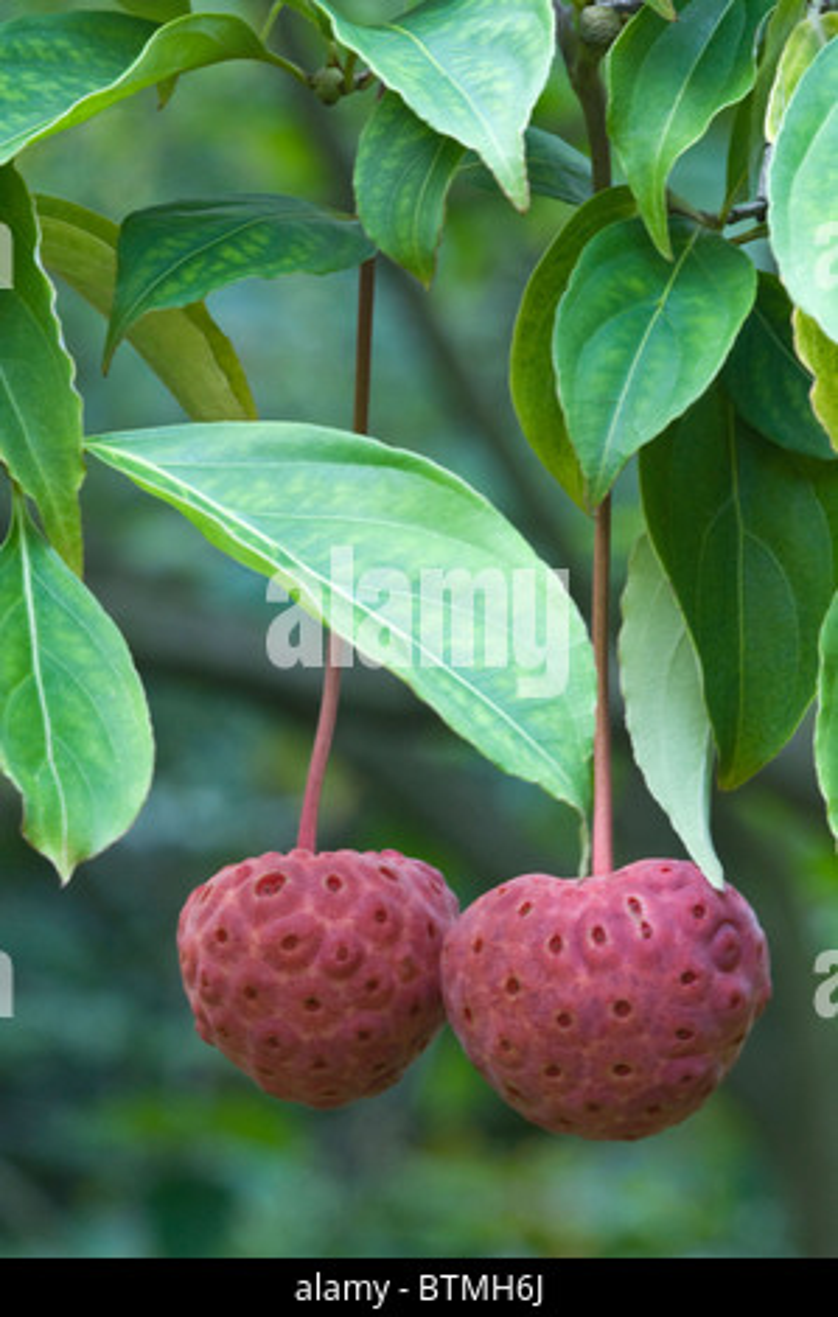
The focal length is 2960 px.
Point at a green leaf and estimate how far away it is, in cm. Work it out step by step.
Pixel: (393, 573)
Opposite edges: (102, 438), (589, 718)
Size in the image = √((589 − 102)² + (718 − 438)²) = 562 px
Physical size ≈ 4.0 cm
Distance = focal length × physical size / size in the image = 2960 × 4.0 / 562 = 21.1 cm
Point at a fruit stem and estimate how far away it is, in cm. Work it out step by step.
Pixel: (332, 640)
Opposite edges: (309, 847), (371, 259)
Size in the image = √((371 − 309)² + (847 − 259)²) = 591 px
Physical size ≈ 4.9 cm
Distance = focal length × physical size / size in the image = 2960 × 4.9 / 591 = 24.5 cm
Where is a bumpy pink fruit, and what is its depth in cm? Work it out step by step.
Pixel: (606, 996)
Opposite edges: (449, 1012), (769, 976)
Size in the image = √((769 − 449)² + (1012 − 976)²) = 322 px
Physical size ≈ 2.5 cm
Distance = focal length × physical size / size in the image = 2960 × 2.5 / 322 = 23.0 cm
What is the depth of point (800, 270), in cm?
20.3
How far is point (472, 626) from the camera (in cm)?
20.5
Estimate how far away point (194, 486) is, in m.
0.221
